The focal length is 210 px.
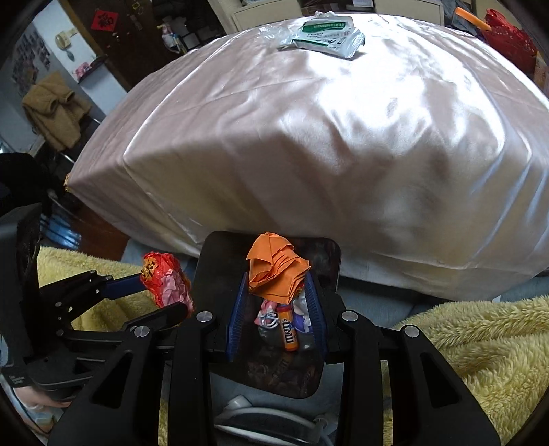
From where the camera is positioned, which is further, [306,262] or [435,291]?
[435,291]

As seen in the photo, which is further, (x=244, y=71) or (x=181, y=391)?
(x=244, y=71)

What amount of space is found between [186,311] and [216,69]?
0.305 meters

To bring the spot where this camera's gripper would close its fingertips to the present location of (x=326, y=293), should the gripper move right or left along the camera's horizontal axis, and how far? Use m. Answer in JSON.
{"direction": "right", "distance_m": 0.024}

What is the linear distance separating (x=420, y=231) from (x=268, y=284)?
14.9 centimetres

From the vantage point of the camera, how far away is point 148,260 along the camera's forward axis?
0.511ft

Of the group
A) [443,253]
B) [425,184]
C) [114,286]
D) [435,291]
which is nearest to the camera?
[425,184]

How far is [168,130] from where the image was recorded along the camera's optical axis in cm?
17.9

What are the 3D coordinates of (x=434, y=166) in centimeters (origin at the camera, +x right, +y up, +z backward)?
(10.2, 3.8, -10.2)

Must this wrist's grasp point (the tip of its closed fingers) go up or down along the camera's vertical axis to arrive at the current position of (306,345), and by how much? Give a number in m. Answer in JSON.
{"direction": "down", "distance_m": 0.204}

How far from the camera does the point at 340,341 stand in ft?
0.216

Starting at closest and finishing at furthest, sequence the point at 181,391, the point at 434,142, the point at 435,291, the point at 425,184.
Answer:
the point at 181,391, the point at 434,142, the point at 425,184, the point at 435,291

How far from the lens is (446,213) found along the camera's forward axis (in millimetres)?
127

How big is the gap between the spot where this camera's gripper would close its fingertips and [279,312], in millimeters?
307

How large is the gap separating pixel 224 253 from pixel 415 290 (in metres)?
0.303

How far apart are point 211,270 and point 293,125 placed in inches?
8.63

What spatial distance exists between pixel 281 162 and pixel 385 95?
92mm

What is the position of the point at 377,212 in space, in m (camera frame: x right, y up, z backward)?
(0.087, 0.011, -0.162)

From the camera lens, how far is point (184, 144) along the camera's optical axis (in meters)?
0.160

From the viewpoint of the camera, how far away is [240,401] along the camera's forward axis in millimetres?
347

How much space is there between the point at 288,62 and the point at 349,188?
0.156 m

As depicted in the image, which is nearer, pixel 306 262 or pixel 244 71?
pixel 306 262

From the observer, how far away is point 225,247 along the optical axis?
0.286 m

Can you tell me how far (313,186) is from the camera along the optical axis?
159 millimetres

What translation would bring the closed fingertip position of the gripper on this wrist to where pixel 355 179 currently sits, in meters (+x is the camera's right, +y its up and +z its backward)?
(0.055, 0.069, -0.008)

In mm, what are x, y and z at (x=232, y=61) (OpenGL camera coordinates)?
(-61, 240, -236)

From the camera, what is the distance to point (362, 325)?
0.226ft
